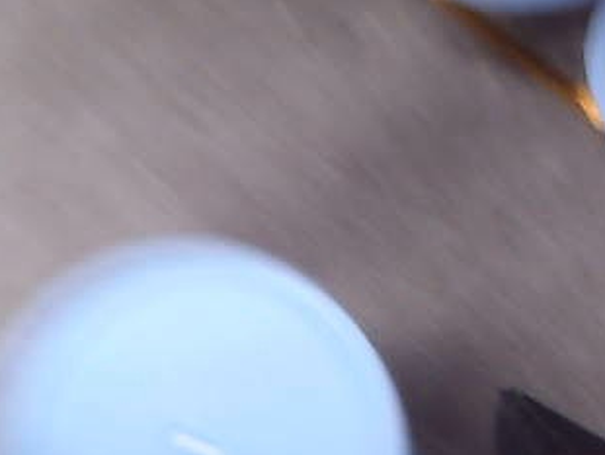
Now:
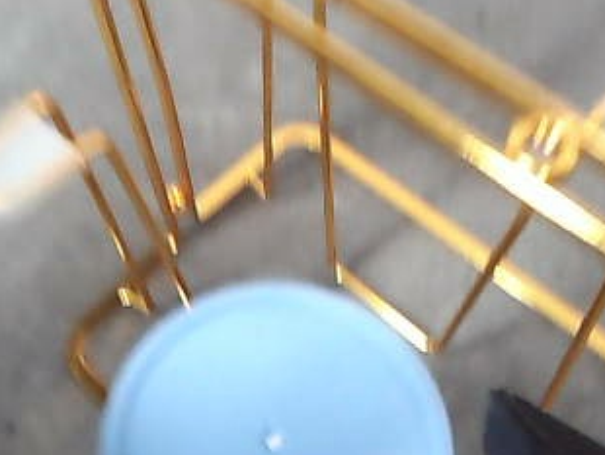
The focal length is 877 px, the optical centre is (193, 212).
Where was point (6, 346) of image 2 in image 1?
out of view
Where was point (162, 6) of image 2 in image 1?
out of view
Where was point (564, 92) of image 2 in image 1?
out of view
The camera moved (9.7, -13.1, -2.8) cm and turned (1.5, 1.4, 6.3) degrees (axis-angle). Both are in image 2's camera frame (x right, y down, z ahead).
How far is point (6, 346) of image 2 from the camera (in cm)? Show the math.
Same point in image 1: out of view, so can't triangulate
Estimated depth ≈ 31.6 cm
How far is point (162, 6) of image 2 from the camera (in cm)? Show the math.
Same point in image 1: out of view, so can't triangulate
Estimated depth ≈ 38.1 cm
